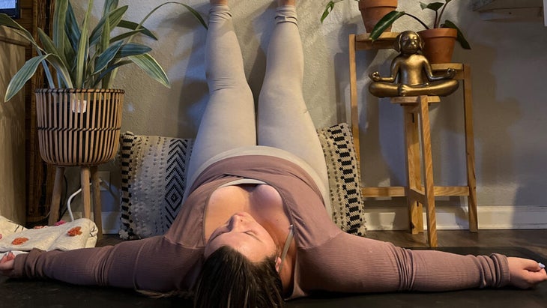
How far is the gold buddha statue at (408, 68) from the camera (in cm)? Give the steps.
Edge pixels: (368, 85), (459, 85)
Real size ~ 36.1 cm
Size in the image = 459 - 368 = 91 px
Focal length ~ 520 px
Distance from the camera = focal length * real size / size in the image = 520 * 36.1 / 91 = 206.3 cm
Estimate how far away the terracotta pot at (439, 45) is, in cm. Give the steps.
Edge pixels: (418, 34), (457, 34)
Real size ~ 15.8 cm
Size in the image = 457 - 418 = 39 px
Distance from the camera = focal length * real size / size in the image = 520 * 15.8 / 39 = 210.7 cm
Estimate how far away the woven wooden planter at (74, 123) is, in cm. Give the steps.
Edge pixels: (36, 127), (120, 127)
Real size ~ 30.2 cm
Size in the image = 120 - 36 = 84 px
Distance from the camera = focal length * real size / size in the image = 520 * 30.2 / 84 = 187.0 cm
